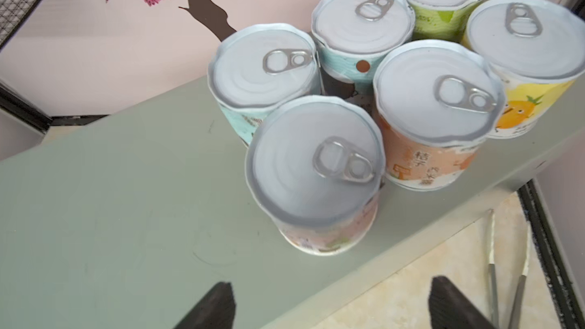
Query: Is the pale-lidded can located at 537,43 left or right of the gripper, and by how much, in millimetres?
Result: Roughly 134 mm right.
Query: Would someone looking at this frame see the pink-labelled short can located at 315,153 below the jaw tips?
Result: No.
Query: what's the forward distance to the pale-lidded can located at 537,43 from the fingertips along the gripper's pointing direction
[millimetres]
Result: 117 mm ahead.
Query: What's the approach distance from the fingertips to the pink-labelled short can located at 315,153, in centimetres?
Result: The pink-labelled short can located at 315,153 is 6.5 cm ahead.
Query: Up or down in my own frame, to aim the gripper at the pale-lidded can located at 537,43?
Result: In the gripper's own frame, pointing straight at the pale-lidded can located at 537,43 requires the gripper to move up.
